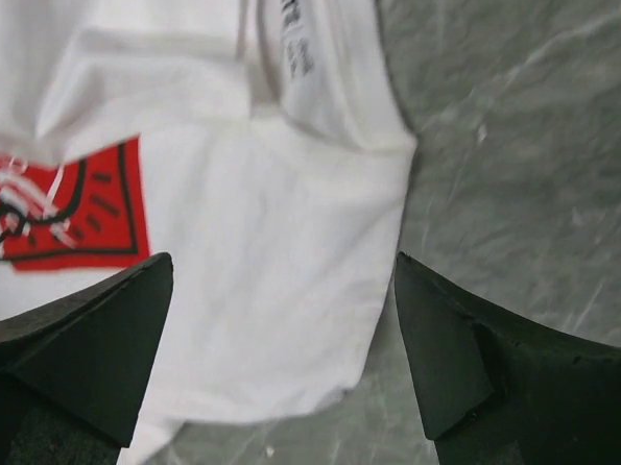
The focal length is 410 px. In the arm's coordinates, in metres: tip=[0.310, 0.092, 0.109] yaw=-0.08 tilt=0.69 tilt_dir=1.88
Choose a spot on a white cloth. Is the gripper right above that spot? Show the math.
White cloth: at (263, 173)
Where the gripper would land: (338, 205)
Gap right in the image ≈ -0.046 m
Gap up in the image ≈ 0.016 m
Image right, in the arm's axes = (cos(yaw), sin(yaw)) = (cos(-0.08), sin(-0.08)) = (0.997, -0.080)
Image up, in the arm's axes = (-sin(yaw), cos(yaw)) = (0.080, 0.997)
Move = gap right × image right + gap up × image up = -0.046 × (0.997, -0.080) + 0.016 × (0.080, 0.997) = (-0.045, 0.020) m
Target = tip + move = (0.310, 0.092) + (-0.045, 0.020) = (0.265, 0.112) m
Distance to move = √((-0.045)² + 0.020²) = 0.049 m
Lined up (within 0.02 m)? 0.049 ≥ 0.02, so no
